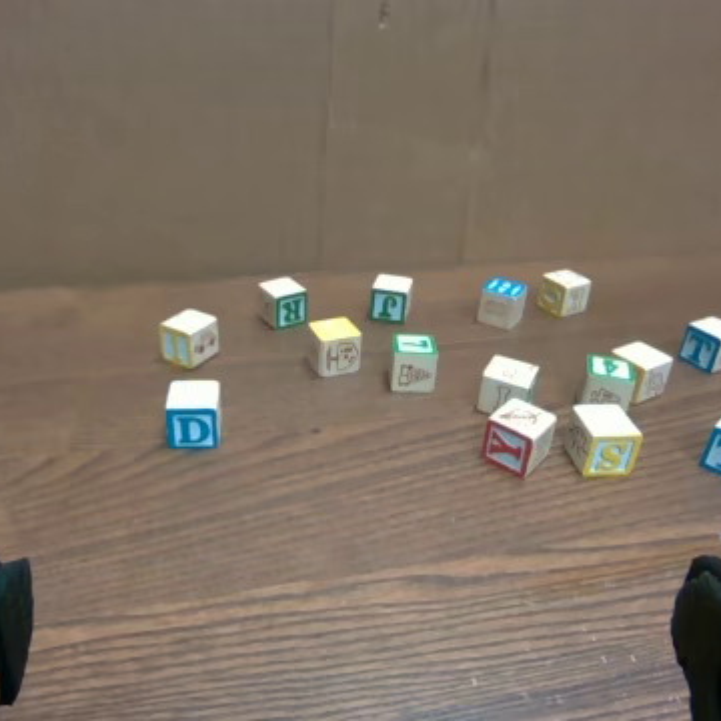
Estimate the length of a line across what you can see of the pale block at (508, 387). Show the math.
Actual span ≈ 3.5 cm
Opposite edges: (481, 382), (536, 393)
Apparent span = √((536 − 481)² + (393 − 382)²) = 56 px
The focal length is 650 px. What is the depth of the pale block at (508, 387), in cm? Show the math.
Depth = focal length × actual span ÷ apparent span = 650 × 3.5 ÷ 56 = 40.6 cm
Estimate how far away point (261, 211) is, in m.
0.598
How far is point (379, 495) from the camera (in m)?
0.361
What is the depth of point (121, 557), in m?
0.316
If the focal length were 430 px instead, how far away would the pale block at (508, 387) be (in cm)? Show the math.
Depth = focal length × actual span ÷ apparent span = 430 × 3.5 ÷ 56 = 26.9 cm
